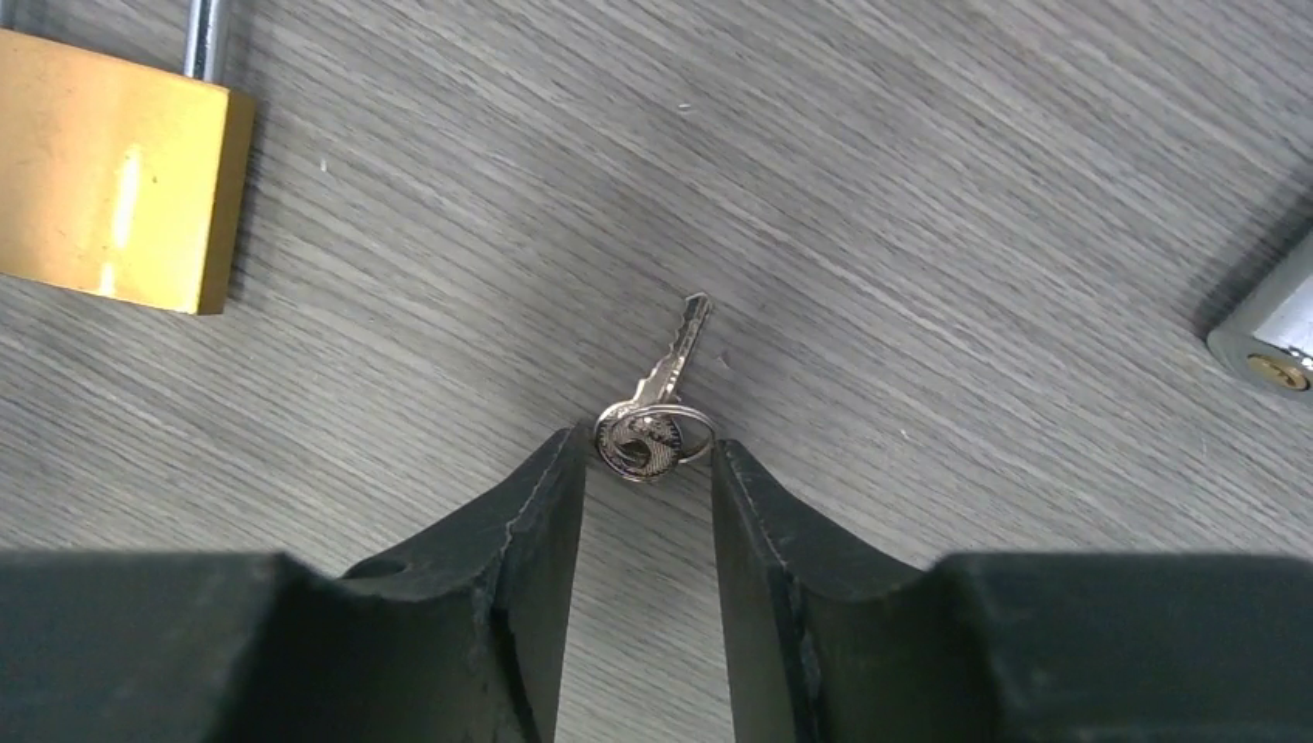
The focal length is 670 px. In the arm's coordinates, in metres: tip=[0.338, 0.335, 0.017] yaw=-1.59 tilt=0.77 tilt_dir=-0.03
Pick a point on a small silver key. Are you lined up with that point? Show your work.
Small silver key: pixel (640, 448)
Where the gripper would land, going straight down: (646, 447)
Error right in the picture ~ -0.002 m
Error up in the picture ~ 0.000 m
Picture right, in the arm's axes = (cos(yaw), sin(yaw)) = (cos(-1.59), sin(-1.59)) = (-0.019, -1.000)
Picture up, in the arm's axes = (-sin(yaw), cos(yaw)) = (1.000, -0.019)
Move = error right * picture right + error up * picture up = -0.002 * (-0.019, -1.000) + 0.000 * (1.000, -0.019) = (0.000, 0.002) m
Target = tip + move = (0.338, 0.335) + (0.000, 0.002) = (0.338, 0.337) m
Distance to move = sqrt(0.000**2 + 0.002**2) = 0.002 m
Lined up (within 0.02 m)? 0.002 < 0.02, so yes
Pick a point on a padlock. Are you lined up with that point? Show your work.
Padlock: pixel (124, 135)
Where the gripper would land, going straight down: (646, 447)
Error right in the picture ~ -0.099 m
Error up in the picture ~ 0.064 m
Picture right, in the arm's axes = (cos(yaw), sin(yaw)) = (cos(-1.59), sin(-1.59)) = (-0.019, -1.000)
Picture up, in the arm's axes = (-sin(yaw), cos(yaw)) = (1.000, -0.019)
Move = error right * picture right + error up * picture up = -0.099 * (-0.019, -1.000) + 0.064 * (1.000, -0.019) = (0.066, 0.098) m
Target = tip + move = (0.338, 0.335) + (0.066, 0.098) = (0.404, 0.433) m
Distance to move = sqrt(0.066**2 + 0.098**2) = 0.118 m
Lined up (within 0.02 m)? 0.118 >= 0.02, so no
